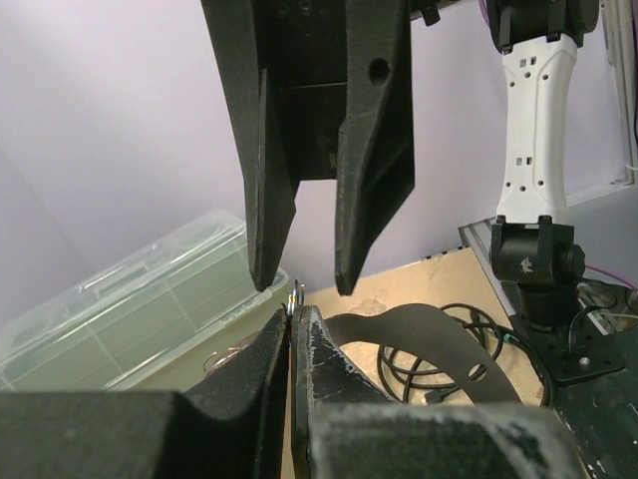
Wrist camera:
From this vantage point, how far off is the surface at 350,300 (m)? 0.744 m
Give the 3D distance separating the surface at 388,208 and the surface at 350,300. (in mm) 576 mm
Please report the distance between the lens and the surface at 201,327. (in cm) 61.6 cm
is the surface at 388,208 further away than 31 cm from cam no
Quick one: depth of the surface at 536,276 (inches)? 17.4 in
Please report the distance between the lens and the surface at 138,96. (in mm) 727 mm
